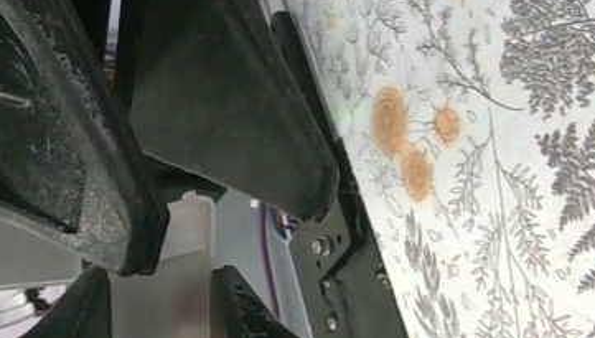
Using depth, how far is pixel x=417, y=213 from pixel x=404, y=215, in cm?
1.3 centimeters

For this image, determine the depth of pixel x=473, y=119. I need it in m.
0.360 meters

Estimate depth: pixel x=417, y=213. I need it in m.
0.408 meters

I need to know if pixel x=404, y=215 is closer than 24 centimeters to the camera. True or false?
False

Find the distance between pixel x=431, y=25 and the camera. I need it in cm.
38.7 centimeters

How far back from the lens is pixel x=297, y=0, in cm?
53.6 centimeters

